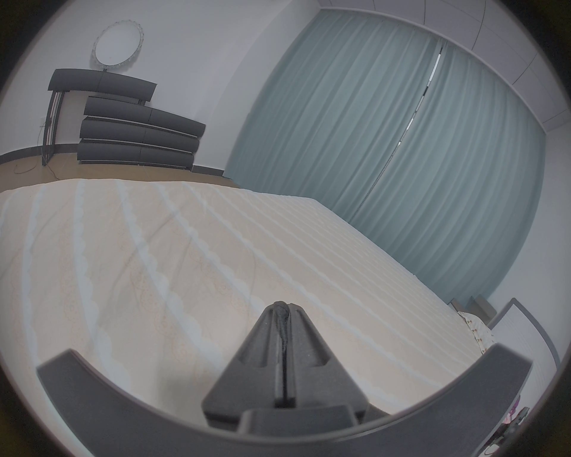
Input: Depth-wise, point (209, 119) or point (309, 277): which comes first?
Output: point (309, 277)
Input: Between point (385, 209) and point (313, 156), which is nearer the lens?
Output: point (385, 209)
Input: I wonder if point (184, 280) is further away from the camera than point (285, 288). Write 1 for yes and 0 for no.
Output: 0
